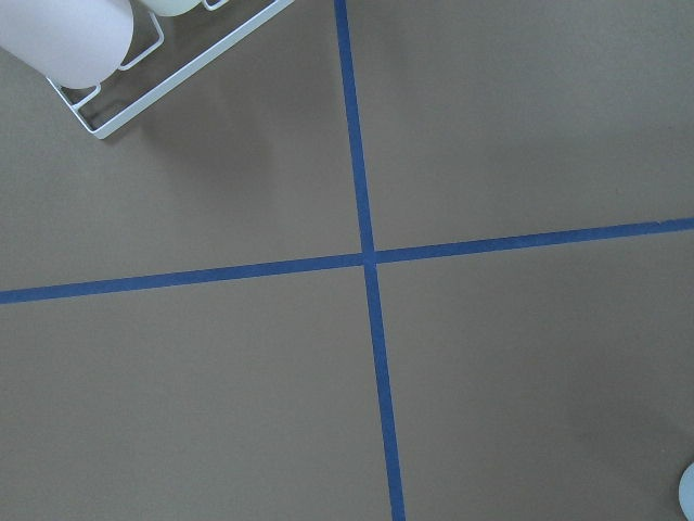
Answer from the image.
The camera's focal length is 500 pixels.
The photo places point (239, 202) at a depth of 15.9 in.
A straight line from point (116, 163) to point (560, 43) would be 14.9 in long.
Looking through the camera, point (560, 43) is about 16.5 in away.
Relative to the camera, point (348, 493) sits at a depth of 15.0 in.
Point (190, 219) sits 15.9 in from the camera.
The photo places point (116, 163) at a depth of 16.0 in.
From point (663, 220) to point (631, 402) it is 5.8 in.
